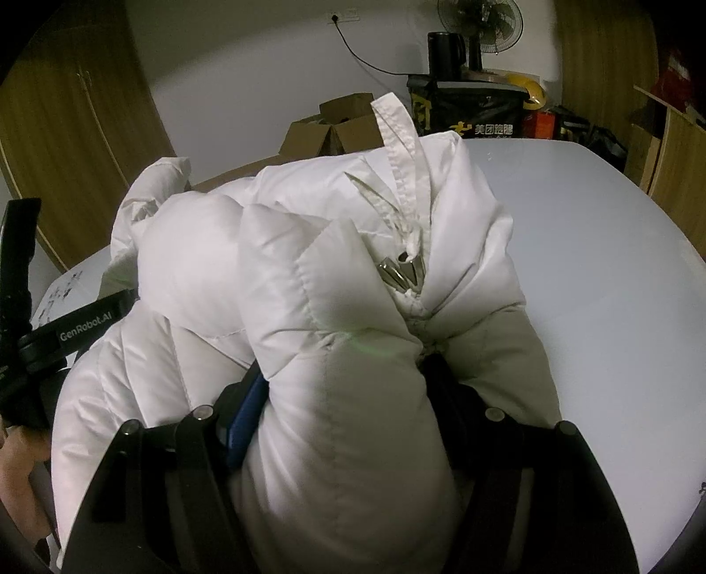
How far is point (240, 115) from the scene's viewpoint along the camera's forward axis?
3.898ft

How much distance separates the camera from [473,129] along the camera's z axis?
1.01 m

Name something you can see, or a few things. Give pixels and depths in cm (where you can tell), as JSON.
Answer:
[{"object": "jacket", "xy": [308, 287], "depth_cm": 7.8}, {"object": "kettle", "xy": [446, 48]}]

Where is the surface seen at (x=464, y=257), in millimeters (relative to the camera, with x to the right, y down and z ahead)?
(42, -12, 92)

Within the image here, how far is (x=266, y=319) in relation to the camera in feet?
0.26

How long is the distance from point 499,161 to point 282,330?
0.36 m

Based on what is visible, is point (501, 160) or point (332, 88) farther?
point (332, 88)

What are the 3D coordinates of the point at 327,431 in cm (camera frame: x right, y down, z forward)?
(-0.6, 3.7, 6.5)

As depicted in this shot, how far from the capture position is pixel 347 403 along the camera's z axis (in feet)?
0.23

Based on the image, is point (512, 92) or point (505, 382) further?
point (512, 92)

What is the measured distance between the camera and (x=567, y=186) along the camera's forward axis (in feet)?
0.78

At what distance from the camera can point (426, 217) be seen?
97 mm

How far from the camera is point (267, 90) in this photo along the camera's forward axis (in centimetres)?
111.4

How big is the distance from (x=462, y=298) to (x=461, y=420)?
0.04 meters

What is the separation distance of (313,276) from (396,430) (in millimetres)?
50

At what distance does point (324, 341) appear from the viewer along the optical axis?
3.11 inches

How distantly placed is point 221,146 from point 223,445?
5.535 feet

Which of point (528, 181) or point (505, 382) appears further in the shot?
point (528, 181)
